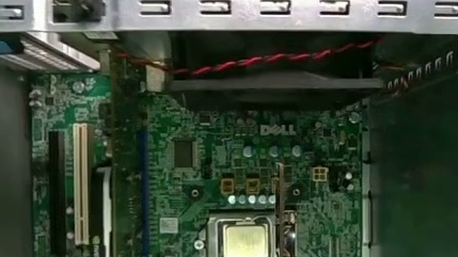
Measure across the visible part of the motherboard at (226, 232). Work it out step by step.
True size ≈ 24.2 cm
Opposite edges: (35, 230), (361, 234)
Size in the image = √((361 - 35)² + (234 - 230)²) = 326 px
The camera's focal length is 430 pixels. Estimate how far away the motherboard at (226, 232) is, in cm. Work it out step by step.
Distance from the camera = focal length · true size / size in the image = 430 · 24.2 / 326 = 31.9 cm
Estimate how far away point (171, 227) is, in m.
0.31
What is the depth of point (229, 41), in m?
0.17
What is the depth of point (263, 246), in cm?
31.1
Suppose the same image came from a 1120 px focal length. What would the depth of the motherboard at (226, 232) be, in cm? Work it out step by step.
Distance from the camera = focal length · true size / size in the image = 1120 · 24.2 / 326 = 83.1 cm
